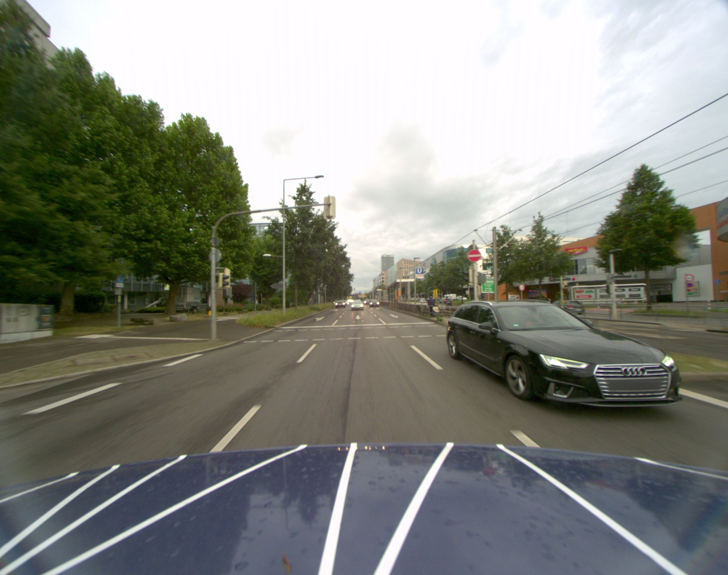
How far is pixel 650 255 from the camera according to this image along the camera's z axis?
2742cm

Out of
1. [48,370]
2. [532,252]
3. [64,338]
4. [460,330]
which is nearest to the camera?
[460,330]

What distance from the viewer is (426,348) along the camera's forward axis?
9.47m

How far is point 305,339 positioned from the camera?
12.2 m

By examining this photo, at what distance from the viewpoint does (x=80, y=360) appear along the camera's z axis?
799cm

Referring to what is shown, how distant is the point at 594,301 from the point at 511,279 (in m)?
11.3

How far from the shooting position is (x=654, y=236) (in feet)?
85.4

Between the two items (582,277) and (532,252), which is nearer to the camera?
(532,252)

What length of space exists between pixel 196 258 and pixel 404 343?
18.6 metres

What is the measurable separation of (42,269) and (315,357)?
10.2m

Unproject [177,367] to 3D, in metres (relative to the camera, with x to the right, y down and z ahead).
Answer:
(-5.12, 2.20, 7.50)

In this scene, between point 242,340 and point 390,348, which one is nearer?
point 390,348

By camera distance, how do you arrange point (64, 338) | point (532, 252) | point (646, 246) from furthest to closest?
point (532, 252), point (646, 246), point (64, 338)

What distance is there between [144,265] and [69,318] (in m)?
5.30

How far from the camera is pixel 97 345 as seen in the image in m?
10.2

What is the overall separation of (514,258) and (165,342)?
5260 cm

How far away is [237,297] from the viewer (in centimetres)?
6644

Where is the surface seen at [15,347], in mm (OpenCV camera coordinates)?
(-12514, 2149, 9659)

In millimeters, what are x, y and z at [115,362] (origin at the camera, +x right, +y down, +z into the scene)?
(-7165, 2158, 7849)

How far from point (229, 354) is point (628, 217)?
35.6 meters

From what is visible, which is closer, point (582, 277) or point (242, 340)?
point (242, 340)

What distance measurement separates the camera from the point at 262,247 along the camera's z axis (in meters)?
45.3

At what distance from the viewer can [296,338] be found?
41.1ft
